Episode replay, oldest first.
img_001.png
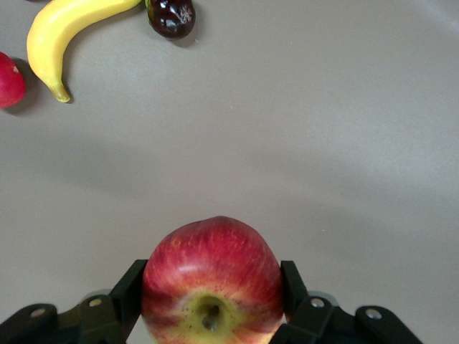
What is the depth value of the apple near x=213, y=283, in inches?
5
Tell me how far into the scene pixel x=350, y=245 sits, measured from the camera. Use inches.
18
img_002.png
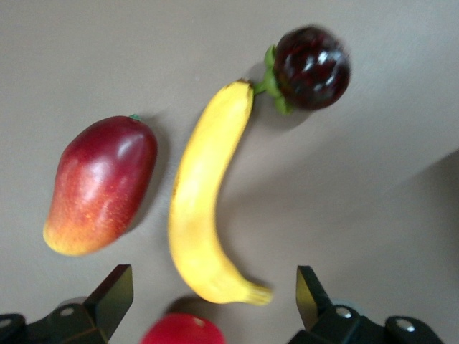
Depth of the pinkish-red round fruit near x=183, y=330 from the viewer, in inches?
8
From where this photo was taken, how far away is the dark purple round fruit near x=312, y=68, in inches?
7
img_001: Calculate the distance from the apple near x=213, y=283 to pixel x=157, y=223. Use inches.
13
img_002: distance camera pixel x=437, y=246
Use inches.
10
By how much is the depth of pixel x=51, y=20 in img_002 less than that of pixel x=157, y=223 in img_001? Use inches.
8
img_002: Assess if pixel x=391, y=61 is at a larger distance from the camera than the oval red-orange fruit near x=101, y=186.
Yes.
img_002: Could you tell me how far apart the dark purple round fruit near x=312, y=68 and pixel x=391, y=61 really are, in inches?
4
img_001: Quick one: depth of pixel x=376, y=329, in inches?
4
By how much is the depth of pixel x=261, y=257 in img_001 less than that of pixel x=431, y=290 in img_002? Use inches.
5
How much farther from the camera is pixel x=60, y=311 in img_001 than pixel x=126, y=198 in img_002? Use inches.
11
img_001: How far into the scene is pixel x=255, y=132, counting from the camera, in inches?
16
